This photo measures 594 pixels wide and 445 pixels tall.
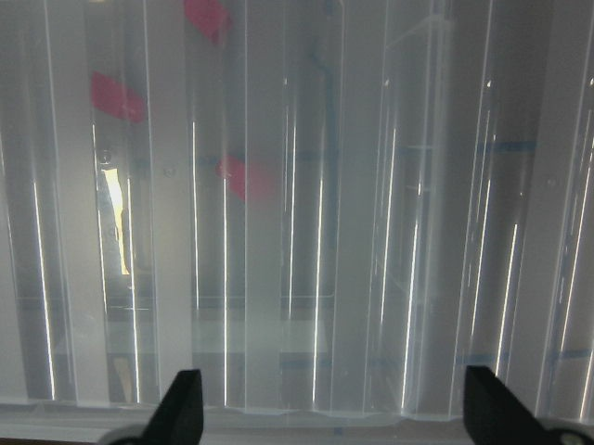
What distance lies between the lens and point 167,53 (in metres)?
0.27

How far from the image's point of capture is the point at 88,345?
1.006 ft

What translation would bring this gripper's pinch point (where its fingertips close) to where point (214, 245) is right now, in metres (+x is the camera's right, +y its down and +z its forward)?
(-0.070, -0.043, 0.131)

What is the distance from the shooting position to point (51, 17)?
0.27m

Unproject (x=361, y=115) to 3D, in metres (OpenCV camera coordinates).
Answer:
(0.038, -0.067, 0.274)

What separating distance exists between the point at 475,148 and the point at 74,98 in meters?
0.26

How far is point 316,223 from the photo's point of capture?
0.29 metres

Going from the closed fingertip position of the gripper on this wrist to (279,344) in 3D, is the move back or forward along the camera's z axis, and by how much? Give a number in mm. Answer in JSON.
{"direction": "forward", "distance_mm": 145}

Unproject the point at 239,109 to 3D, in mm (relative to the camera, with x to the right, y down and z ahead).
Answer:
(-40, -70, 273)

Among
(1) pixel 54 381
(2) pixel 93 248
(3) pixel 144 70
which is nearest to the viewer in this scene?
(3) pixel 144 70

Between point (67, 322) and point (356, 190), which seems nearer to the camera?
point (356, 190)

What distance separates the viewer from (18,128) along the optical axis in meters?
0.28

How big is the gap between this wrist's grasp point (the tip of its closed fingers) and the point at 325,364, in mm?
154

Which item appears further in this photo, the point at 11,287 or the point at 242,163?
the point at 11,287

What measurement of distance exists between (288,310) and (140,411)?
0.446 feet

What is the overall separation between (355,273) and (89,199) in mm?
185

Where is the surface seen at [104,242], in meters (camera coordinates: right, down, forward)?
(-0.134, 0.015, 0.291)

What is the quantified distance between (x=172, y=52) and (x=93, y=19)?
5.2 cm

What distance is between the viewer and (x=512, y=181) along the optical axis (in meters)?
0.28

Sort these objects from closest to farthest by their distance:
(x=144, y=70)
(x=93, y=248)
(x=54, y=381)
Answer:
(x=144, y=70) < (x=93, y=248) < (x=54, y=381)

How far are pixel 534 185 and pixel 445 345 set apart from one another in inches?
4.89

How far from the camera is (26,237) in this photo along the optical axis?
29.3cm

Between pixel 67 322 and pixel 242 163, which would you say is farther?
pixel 67 322

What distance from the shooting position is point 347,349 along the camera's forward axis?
305mm

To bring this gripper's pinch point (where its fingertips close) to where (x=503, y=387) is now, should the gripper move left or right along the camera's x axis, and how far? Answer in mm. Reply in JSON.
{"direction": "right", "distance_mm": 49}

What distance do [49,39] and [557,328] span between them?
1.273 feet

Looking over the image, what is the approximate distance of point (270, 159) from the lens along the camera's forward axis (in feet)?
0.92
